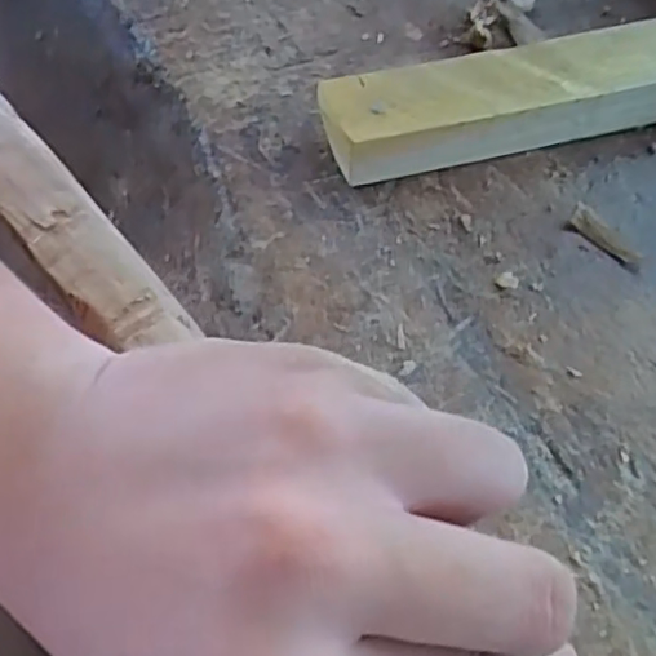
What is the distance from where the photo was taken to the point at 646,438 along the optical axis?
0.248 meters

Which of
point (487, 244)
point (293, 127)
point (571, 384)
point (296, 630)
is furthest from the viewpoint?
point (293, 127)

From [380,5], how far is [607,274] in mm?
169

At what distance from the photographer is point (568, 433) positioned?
0.249m

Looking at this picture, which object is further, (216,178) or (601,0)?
(601,0)

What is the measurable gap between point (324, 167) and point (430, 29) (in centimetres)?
9.3

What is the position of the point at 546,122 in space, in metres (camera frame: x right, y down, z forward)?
(0.085, -0.080, 0.298)

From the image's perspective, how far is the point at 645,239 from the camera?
28.7 centimetres

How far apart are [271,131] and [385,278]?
0.274 feet

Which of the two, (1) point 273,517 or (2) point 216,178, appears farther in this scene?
(2) point 216,178

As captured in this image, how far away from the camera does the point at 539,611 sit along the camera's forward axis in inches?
5.80

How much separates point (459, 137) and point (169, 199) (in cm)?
11.9

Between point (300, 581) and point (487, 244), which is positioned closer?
point (300, 581)

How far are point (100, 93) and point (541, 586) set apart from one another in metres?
0.302

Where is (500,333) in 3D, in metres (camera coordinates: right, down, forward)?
(0.059, 0.002, 0.269)

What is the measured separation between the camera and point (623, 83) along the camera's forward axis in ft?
0.982

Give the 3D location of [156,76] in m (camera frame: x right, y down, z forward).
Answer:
(-0.073, -0.107, 0.335)

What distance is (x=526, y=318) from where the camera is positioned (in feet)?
0.889

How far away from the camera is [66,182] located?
244mm

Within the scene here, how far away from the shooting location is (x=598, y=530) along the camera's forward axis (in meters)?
0.234

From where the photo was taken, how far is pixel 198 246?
0.996 ft

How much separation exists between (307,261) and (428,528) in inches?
5.82

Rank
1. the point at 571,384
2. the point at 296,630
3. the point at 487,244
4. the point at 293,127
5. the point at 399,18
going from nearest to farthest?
the point at 296,630, the point at 571,384, the point at 487,244, the point at 293,127, the point at 399,18
